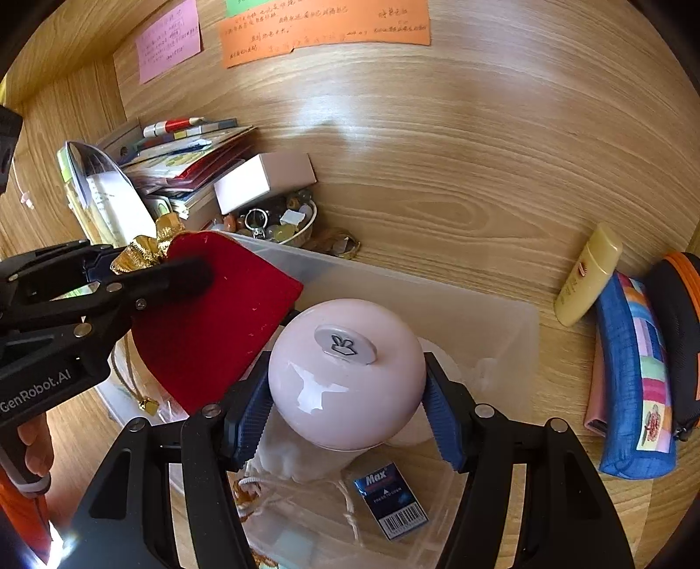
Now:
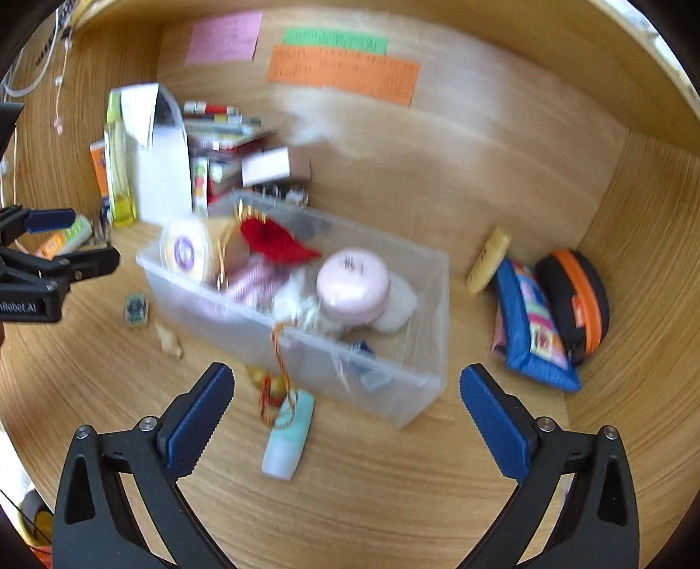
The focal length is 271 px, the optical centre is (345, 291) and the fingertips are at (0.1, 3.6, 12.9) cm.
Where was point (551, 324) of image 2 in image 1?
[665, 389]
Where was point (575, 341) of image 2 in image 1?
[690, 420]
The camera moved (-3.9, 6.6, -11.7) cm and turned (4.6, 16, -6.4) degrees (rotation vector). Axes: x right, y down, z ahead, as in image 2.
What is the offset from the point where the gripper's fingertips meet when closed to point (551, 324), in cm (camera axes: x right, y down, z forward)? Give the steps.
Same point in image 1: (665, 389)
Lens distortion: too large to triangulate
Depth ≈ 24.3 cm
Right of the camera ≈ 23.6 cm
Down from the camera ≈ 3.8 cm
From the fingertips = (right, down, depth) − fingertips = (23.6, 3.8, 24.3) − (0.1, 3.6, 12.9) = (23.5, 0.2, 11.4) cm
Between the fingers? no
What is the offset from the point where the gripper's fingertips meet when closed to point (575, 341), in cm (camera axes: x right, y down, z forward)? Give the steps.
Same point in image 1: (690, 420)
Lens distortion: too large to triangulate
Depth ≈ 21.2 cm
Right of the camera ≈ 25.1 cm
Down from the camera ≈ 5.5 cm
From the fingertips = (right, down, depth) − fingertips = (25.1, 5.5, 21.2) − (0.1, 3.6, 12.9) = (25.0, 1.9, 8.3) cm
Between the fingers? no
